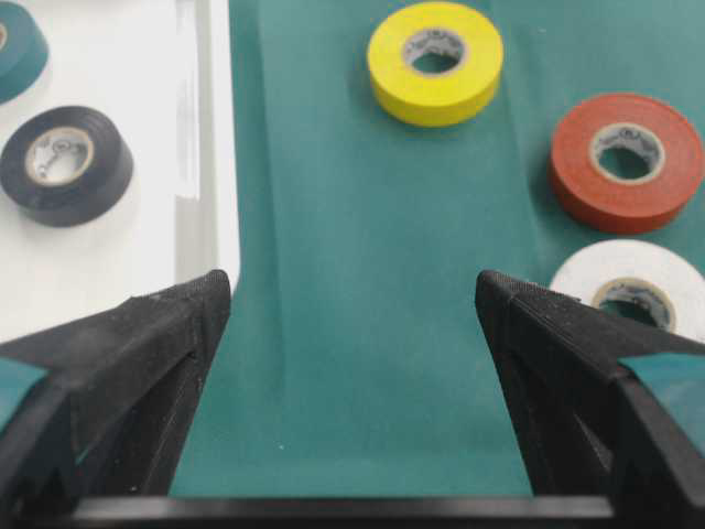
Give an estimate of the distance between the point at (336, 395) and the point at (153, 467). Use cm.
About 20.6 cm.
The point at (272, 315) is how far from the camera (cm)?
About 34.8 cm.
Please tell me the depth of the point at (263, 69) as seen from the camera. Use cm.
About 41.7 cm.
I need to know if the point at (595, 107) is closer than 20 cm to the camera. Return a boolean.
False
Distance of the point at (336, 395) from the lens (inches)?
About 12.9 in.
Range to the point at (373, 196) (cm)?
About 37.3 cm.
